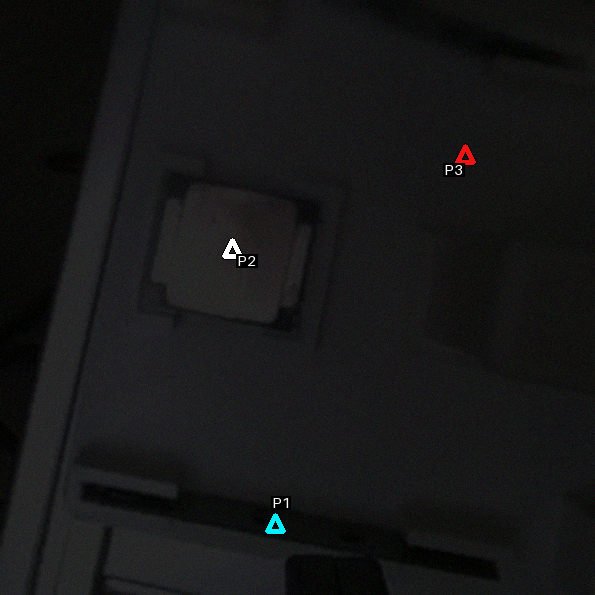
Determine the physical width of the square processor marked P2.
around 5.3 centimeters
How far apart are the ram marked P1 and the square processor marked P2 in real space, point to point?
around 9.1 centimeters
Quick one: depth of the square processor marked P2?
around 32.8 centimeters
